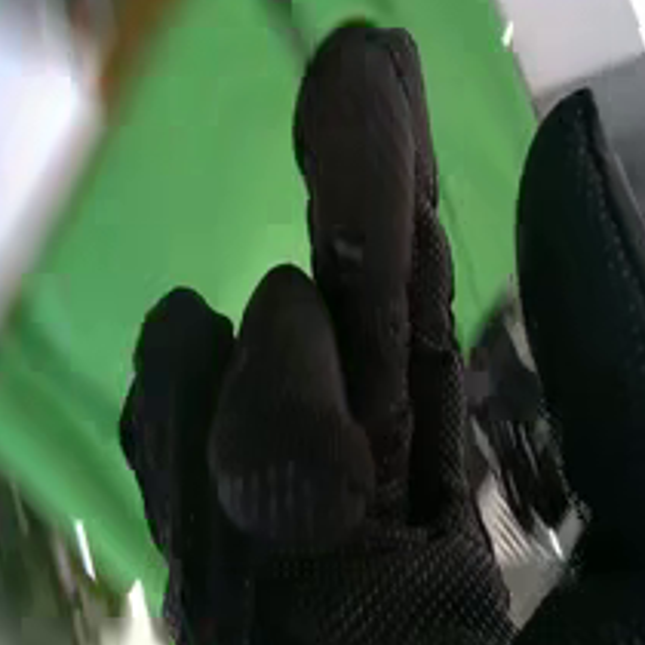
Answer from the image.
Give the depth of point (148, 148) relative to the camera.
1149 millimeters.
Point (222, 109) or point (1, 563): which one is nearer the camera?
Point (222, 109), by the look of it.
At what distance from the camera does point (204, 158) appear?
1183 millimeters from the camera.
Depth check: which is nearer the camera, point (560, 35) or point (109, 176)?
The nearer one is point (109, 176).
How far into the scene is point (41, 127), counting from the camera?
Point (41, 127) sits about 289 millimeters away.
